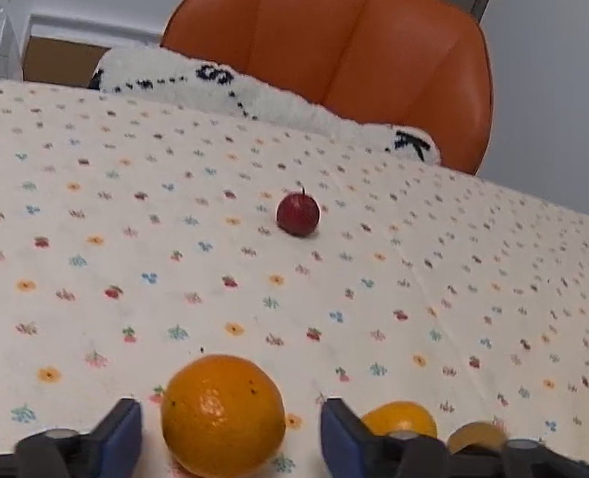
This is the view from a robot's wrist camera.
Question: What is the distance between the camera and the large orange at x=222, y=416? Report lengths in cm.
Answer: Around 14.4 cm.

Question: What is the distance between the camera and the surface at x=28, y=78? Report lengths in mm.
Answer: 1371 mm from the camera.

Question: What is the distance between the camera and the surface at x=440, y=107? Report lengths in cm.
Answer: Looks like 71.4 cm.

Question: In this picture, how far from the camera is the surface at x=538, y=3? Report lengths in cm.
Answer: The surface at x=538, y=3 sits about 138.9 cm away.

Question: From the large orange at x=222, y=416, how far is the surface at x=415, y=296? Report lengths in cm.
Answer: Around 17.3 cm, point to point.

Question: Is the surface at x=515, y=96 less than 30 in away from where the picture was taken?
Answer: Nope.

